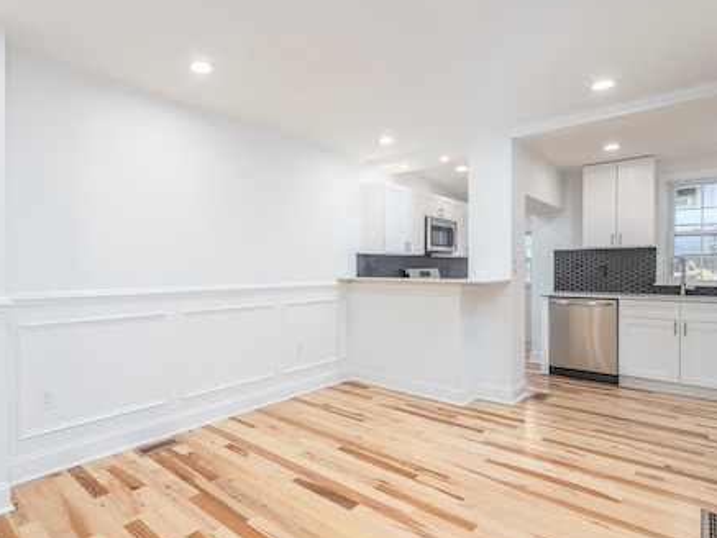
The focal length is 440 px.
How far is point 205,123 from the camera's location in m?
3.24

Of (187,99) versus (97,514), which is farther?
(187,99)

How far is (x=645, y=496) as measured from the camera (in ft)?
7.90

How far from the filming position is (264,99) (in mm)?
3100

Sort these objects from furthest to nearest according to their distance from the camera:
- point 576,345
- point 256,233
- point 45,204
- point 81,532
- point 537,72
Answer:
point 576,345
point 256,233
point 537,72
point 45,204
point 81,532

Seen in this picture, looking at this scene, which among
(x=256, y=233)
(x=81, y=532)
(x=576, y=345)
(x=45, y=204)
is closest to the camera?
(x=81, y=532)

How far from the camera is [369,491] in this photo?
2302 mm

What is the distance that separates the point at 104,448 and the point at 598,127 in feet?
13.9

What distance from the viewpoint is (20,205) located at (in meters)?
2.23

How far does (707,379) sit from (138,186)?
4.92 meters

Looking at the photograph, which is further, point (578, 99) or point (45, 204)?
point (578, 99)

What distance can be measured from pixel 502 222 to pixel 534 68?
145 centimetres

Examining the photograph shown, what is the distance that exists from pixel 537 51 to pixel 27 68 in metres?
2.81

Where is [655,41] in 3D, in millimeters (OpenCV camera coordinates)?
(1524, -1185, 2562)

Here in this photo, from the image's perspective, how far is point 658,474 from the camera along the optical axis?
2.67m

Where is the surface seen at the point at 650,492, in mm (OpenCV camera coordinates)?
(1470, 1150, 2446)

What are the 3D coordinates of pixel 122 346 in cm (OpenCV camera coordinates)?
(-152, 50, 267)

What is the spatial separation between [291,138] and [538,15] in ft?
7.51

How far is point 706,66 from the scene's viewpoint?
2.88m

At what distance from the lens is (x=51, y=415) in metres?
2.32

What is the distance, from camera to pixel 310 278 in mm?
4222

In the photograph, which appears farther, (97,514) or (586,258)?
(586,258)

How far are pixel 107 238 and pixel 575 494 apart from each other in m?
2.99
